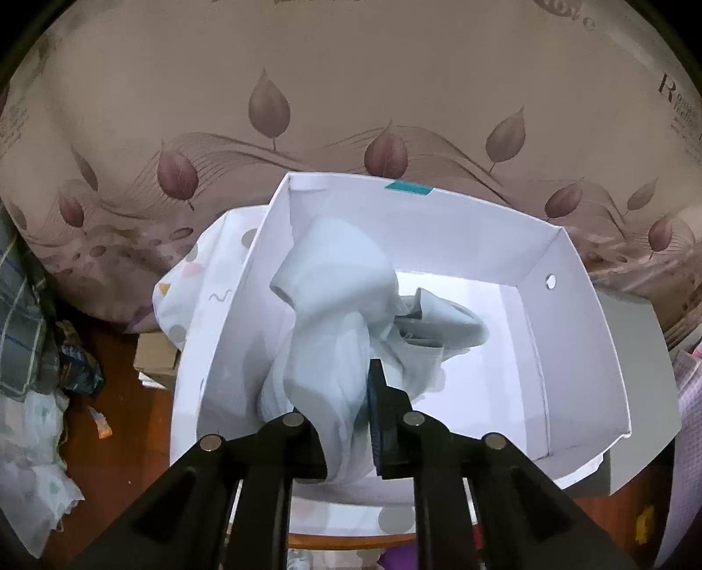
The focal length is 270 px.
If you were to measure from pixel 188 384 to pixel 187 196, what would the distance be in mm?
277

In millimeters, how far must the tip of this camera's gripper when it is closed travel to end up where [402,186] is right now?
166

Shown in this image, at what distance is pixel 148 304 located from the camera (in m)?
0.486

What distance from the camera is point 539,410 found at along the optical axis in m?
0.222

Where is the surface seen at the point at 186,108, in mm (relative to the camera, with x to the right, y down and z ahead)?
(-197, -228, 222)

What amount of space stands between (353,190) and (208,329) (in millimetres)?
193

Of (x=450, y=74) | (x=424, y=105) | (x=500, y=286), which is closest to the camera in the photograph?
(x=450, y=74)

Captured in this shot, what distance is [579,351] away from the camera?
0.621 feet

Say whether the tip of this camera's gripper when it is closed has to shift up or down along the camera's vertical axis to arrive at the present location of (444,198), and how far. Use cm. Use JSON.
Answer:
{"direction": "up", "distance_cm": 12.5}

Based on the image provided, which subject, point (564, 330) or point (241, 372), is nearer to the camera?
point (241, 372)

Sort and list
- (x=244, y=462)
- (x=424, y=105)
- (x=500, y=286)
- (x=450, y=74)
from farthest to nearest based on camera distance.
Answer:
(x=500, y=286) → (x=424, y=105) → (x=450, y=74) → (x=244, y=462)

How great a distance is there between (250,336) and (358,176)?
0.158 meters

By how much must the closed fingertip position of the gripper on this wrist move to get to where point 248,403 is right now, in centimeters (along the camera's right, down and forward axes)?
(-6.6, 3.3, 2.7)

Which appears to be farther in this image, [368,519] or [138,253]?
[138,253]

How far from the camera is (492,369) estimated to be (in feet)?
0.827

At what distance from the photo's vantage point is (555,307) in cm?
23.6

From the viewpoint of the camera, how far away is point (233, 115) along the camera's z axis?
0.250m

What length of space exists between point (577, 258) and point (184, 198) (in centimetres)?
50.7

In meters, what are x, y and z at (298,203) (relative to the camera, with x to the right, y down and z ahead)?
(-0.049, -0.088, 0.239)

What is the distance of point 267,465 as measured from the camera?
6.0 centimetres

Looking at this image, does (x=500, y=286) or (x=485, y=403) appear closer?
(x=485, y=403)

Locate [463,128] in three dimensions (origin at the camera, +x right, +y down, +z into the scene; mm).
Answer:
(138, -207, 263)

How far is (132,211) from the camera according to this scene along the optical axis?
0.302m

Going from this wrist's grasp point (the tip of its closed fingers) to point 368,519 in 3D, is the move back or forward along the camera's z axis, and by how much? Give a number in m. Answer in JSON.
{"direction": "forward", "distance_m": 0.034}

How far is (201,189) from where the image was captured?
33.3cm

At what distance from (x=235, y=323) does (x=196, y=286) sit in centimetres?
26.9

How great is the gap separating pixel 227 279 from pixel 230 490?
25.2 centimetres
